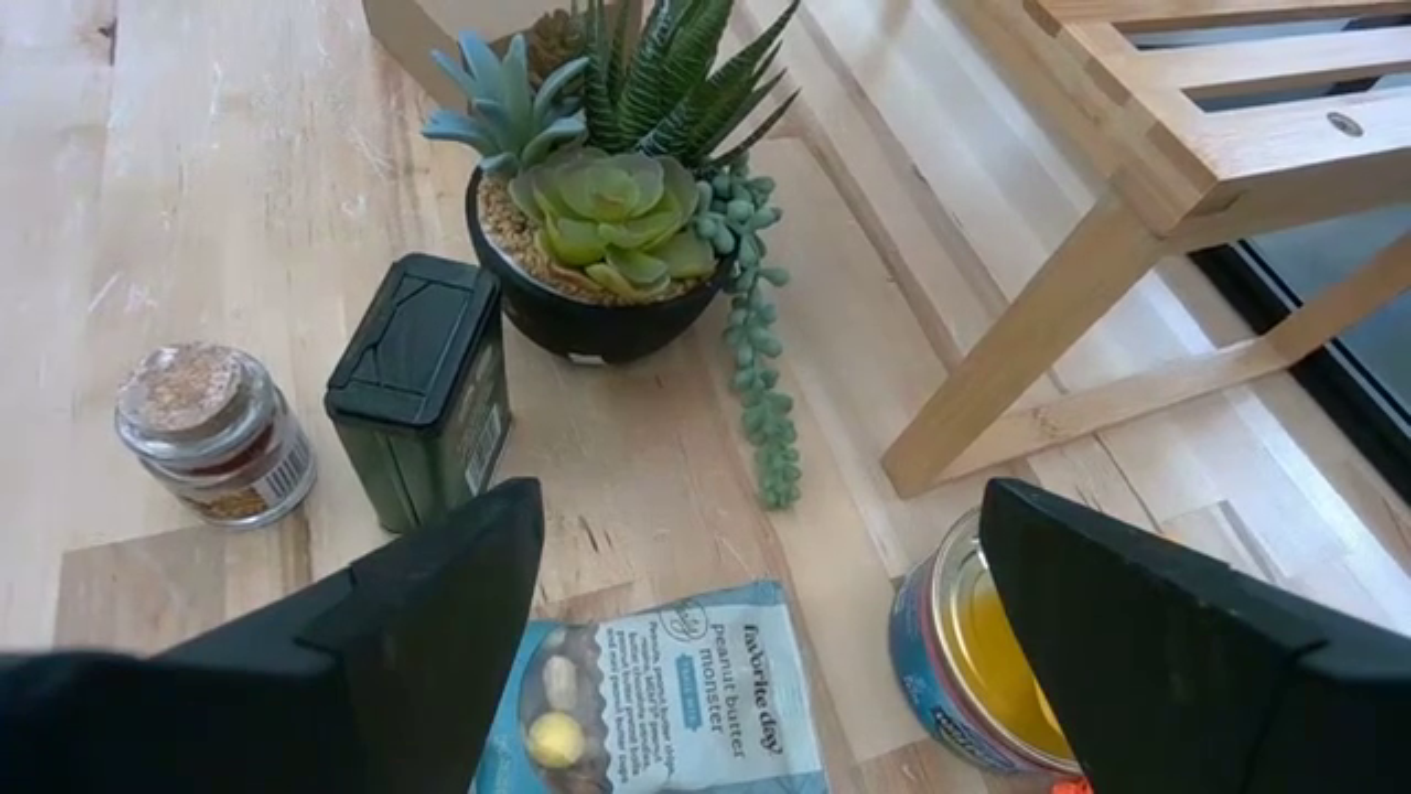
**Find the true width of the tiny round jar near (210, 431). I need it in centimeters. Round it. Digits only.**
4

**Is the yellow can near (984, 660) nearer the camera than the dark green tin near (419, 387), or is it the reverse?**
dark green tin

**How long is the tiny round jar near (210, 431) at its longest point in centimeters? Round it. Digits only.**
6

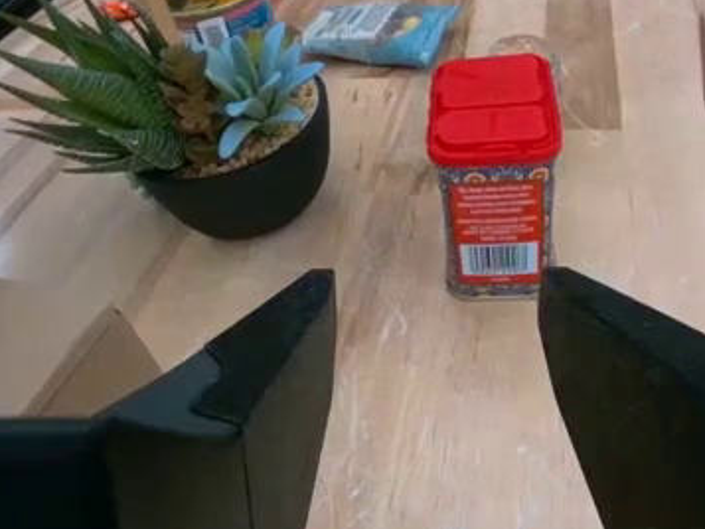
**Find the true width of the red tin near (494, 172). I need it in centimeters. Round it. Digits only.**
4

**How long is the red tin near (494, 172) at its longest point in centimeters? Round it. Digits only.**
10

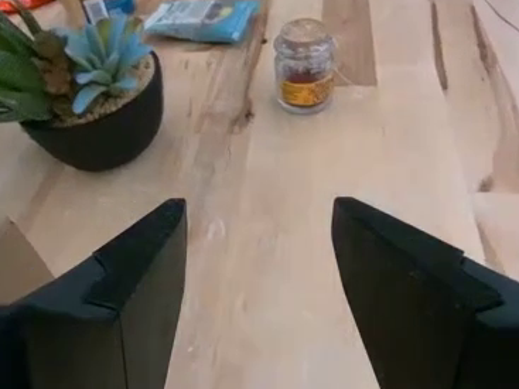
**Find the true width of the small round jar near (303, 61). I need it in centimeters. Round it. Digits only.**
4

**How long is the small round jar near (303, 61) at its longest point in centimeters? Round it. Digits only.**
7

